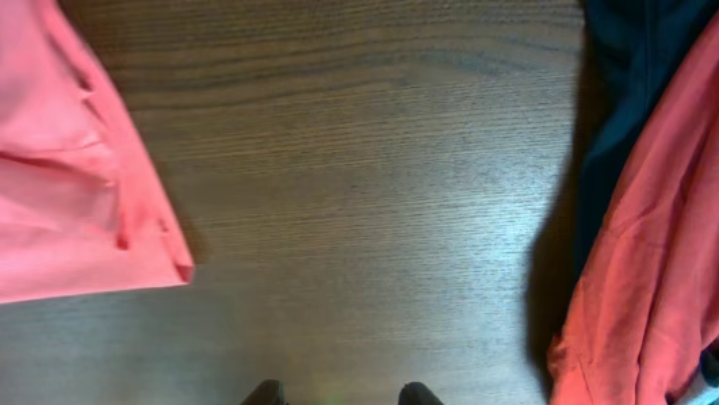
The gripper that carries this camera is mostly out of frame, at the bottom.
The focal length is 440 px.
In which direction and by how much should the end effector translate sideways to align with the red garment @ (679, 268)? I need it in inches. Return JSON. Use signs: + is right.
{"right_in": 7.0}
